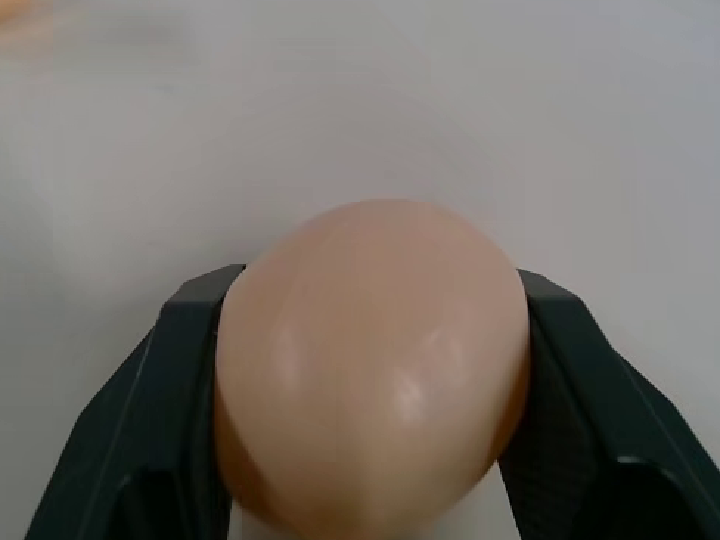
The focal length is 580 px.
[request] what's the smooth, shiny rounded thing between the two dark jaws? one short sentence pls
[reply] It looks like a tan-orange egg or an egg-shaped object.
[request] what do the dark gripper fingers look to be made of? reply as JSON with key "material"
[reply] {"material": "plastic"}
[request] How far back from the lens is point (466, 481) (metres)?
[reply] 0.069 m
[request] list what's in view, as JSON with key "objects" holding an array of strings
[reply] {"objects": ["tan-orange egg-shaped object", "two dark gripper fingers", "pale grey-white surface", "blurry orange patch in the top left corner"]}
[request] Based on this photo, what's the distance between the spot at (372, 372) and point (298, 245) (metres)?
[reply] 0.020 m
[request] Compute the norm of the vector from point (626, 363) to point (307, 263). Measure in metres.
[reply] 0.039 m
